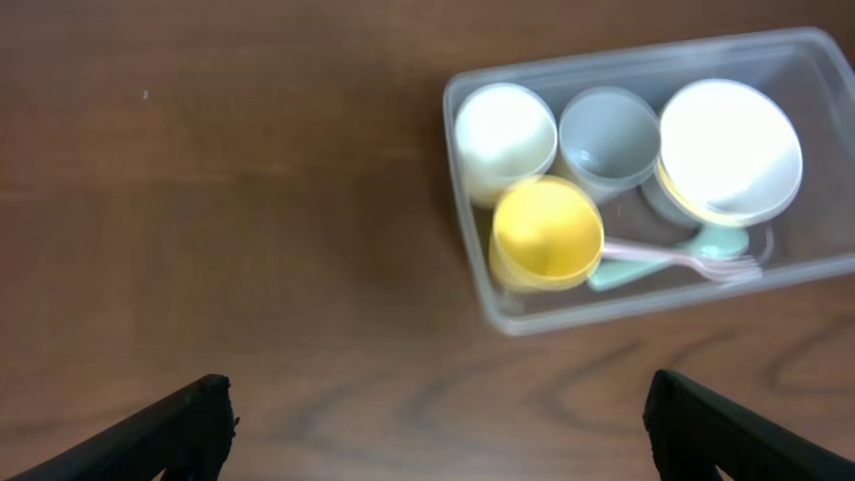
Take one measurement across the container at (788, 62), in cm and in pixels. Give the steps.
Physical size ≈ 20.1 cm
Edge pixels: (641, 48), (678, 304)
Apparent size = √((678 − 641)² + (304 − 48)²) = 259 px
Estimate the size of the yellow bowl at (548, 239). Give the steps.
Physical size ≈ 8.0 cm
Edge pixels: (547, 177), (547, 289)
Apparent size = 289 − 177 = 112 px
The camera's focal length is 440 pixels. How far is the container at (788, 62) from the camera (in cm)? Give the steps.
Distance = focal length × physical size / apparent size = 440 × 20.1 / 259 = 34.1 cm
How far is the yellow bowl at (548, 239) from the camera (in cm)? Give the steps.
Distance = focal length × physical size / apparent size = 440 × 8.0 / 112 = 31.4 cm
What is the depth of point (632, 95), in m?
0.326
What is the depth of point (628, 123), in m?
0.332
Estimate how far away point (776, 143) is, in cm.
35.4
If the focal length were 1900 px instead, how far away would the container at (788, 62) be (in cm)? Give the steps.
Distance = focal length × physical size / apparent size = 1900 × 20.1 / 259 = 147.5 cm
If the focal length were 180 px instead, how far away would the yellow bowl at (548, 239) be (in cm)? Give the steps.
Distance = focal length × physical size / apparent size = 180 × 8.0 / 112 = 12.9 cm
